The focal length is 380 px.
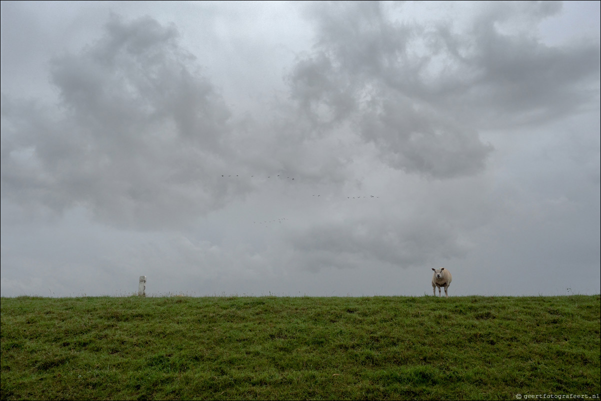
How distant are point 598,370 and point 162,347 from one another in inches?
672

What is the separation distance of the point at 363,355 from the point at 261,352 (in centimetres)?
407

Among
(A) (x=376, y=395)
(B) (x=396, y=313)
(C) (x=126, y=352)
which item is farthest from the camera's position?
(B) (x=396, y=313)

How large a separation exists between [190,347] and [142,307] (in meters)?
6.42

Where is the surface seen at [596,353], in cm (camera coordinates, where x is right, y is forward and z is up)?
(1188, 1528, -613)

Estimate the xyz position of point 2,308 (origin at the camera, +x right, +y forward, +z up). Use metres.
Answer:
(-16.96, 21.70, -6.17)

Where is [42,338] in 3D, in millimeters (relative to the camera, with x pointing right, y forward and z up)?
(-11731, 17344, -6270)

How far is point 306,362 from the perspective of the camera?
14.8m

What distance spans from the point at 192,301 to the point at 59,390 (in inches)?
344

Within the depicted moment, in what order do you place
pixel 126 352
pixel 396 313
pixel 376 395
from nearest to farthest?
pixel 376 395, pixel 126 352, pixel 396 313

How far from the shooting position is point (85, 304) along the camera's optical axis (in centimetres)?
2191

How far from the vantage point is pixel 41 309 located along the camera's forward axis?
21078 millimetres

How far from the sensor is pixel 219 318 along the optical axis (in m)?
18.9

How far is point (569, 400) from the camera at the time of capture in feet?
41.7

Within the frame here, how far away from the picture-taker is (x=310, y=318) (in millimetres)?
18688

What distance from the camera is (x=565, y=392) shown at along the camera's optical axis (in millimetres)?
13023

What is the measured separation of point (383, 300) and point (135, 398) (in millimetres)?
13335

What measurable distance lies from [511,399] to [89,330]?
17.8 metres

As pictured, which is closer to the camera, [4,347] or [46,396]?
[46,396]

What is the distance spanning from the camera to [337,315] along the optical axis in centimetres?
1894

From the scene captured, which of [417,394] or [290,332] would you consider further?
[290,332]

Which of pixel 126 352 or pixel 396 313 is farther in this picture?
pixel 396 313

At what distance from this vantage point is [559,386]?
1328 centimetres
